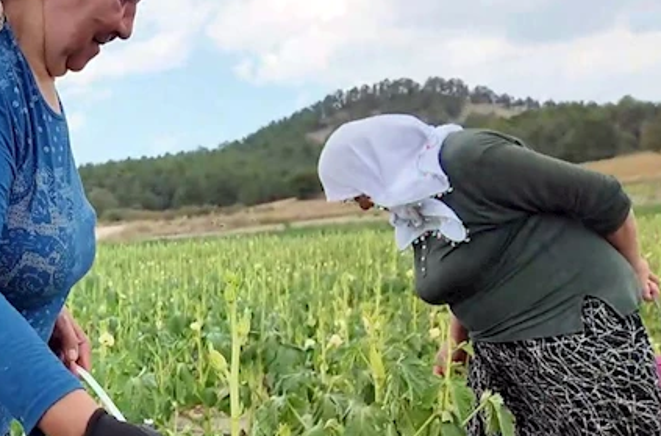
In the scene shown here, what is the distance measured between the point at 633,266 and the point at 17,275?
2011 mm

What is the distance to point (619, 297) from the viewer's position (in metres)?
3.07

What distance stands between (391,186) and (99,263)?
10626mm

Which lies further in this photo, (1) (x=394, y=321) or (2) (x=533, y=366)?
(1) (x=394, y=321)

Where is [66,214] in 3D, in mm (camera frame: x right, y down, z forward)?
(-373, -5, 1658)

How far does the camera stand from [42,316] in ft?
5.83

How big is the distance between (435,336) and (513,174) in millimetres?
1175

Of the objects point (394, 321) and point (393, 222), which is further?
point (394, 321)

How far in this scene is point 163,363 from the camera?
525 centimetres

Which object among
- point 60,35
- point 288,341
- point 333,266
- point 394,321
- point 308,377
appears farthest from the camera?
point 333,266

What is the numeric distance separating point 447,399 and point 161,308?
14.4ft

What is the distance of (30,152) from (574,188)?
1.68 m

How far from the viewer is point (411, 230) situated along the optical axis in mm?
3128

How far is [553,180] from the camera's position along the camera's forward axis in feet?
9.60

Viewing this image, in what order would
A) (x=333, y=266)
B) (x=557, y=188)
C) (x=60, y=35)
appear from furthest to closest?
(x=333, y=266) > (x=557, y=188) > (x=60, y=35)

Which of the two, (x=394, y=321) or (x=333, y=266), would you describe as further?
(x=333, y=266)

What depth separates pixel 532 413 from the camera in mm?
3258

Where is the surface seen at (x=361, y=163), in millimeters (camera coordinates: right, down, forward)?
(79, -140, 3069)

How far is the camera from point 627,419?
301 centimetres

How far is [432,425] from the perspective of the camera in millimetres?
3033

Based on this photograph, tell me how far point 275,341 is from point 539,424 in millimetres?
1811

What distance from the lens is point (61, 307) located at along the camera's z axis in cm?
191

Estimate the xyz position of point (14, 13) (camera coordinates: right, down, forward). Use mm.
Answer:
(-445, -289, 1652)
